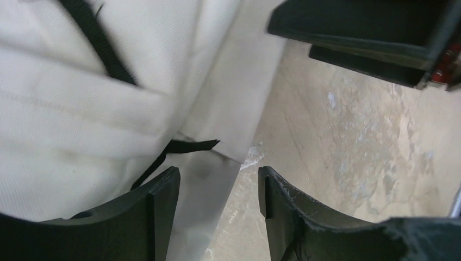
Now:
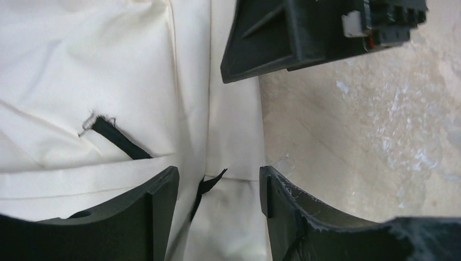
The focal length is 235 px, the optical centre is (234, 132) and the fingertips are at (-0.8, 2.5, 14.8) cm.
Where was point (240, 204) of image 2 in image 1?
[208, 180]
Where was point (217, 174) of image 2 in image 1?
[197, 139]
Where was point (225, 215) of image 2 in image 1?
[186, 187]
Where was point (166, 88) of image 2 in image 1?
[190, 7]
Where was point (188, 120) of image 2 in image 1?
[193, 59]
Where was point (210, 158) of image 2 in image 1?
[192, 115]
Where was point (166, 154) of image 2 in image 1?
[161, 92]
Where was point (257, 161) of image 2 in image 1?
[247, 141]
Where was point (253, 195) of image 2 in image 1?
[226, 175]
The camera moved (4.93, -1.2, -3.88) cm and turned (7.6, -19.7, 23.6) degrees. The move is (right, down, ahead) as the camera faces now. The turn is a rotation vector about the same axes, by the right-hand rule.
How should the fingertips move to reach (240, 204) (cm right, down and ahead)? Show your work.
In image 1: (208, 180)
Lens distortion: small
Without the rotation = (208, 180) rotated by (-7.6, 19.7, -23.6) degrees = (319, 205)
Disparity in x = 319 - 240 = 79 px
Pixels from centre = 319 - 234 = 85 px
Depth = (focal length · move right - pixels from centre · move ahead) / disparity = (235 · 4.93 - 85 · (-3.88)) / 79 = (1158.55 - (-329.8)) / 79 = 1488.35 / 79 = 18.8 cm
Right of the camera = (x - centre x) · depth / focal length = (240 - 234) · 18.8 / 235 = 0.5 cm
Down from the camera = (y - centre y) · depth / focal length = (204 - 132) · 18.8 / 235 = 5.8 cm
Offset = (right, down, depth) - fingertips = (0.5, 5.8, 18.8) - (-0.8, 2.5, 14.8) = (1.3, 3.3, 4.0) cm
Is that point where the fingertips would close? no
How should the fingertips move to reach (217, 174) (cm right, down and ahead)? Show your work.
In image 1: (197, 139)
Lens distortion: small
Without the rotation = (197, 139) rotated by (-7.6, 19.7, -23.6) degrees = (289, 168)
Disparity in x = 289 - 217 = 72 px
Pixels from centre = 289 - 234 = 55 px
Depth = (focal length · move right - pixels from centre · move ahead) / disparity = (235 · 4.93 - 55 · (-3.88)) / 72 = (1158.55 - (-213.4)) / 72 = 1371.95 / 72 = 19.1 cm
Right of the camera = (x - centre x) · depth / focal length = (217 - 234) · 19.1 / 235 = -1.4 cm
Down from the camera = (y - centre y) · depth / focal length = (174 - 132) · 19.1 / 235 = 3.4 cm
Offset = (right, down, depth) - fingertips = (-1.4, 3.4, 19.1) - (-0.8, 2.5, 14.8) = (-0.6, 0.9, 4.3) cm
Is that point where the fingertips would close? no
